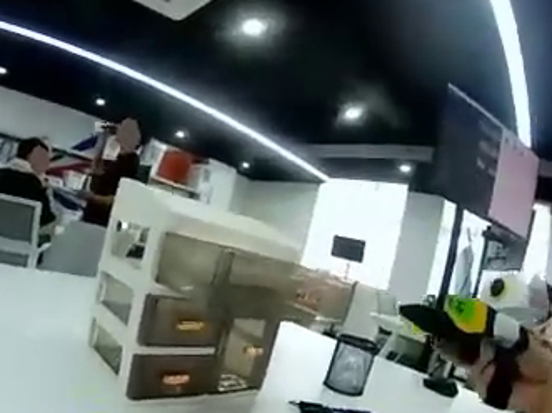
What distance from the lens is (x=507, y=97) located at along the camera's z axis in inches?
105.58

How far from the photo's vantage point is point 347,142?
500.3 cm

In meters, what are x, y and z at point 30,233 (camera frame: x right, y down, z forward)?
(-1.569, 0.120, 1.871)

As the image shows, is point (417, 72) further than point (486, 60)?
Yes

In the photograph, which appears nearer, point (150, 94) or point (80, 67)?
point (80, 67)

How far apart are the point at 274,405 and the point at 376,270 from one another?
16.440ft

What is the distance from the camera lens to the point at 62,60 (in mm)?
3634

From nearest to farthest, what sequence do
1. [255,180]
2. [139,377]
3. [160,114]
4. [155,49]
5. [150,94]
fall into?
[139,377] < [155,49] < [150,94] < [160,114] < [255,180]

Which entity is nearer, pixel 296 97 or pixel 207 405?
pixel 207 405

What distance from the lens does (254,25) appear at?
8.494 feet

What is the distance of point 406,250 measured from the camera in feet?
16.407

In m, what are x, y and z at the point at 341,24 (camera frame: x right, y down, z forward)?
(0.560, -1.509, 2.584)

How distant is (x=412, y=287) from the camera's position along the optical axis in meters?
4.761

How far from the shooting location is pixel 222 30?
9.711ft

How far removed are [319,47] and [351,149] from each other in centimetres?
224.3

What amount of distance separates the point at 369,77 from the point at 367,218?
107.87 inches

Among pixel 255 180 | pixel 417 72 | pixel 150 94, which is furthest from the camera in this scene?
pixel 255 180

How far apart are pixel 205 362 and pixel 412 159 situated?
457.2 cm

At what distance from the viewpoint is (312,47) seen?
9.849ft

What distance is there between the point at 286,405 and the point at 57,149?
5390 mm

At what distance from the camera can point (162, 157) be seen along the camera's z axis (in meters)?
5.554

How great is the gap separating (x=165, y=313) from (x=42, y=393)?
0.560 feet

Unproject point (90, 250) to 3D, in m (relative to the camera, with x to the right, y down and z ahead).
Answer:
(-0.855, 0.184, 1.464)
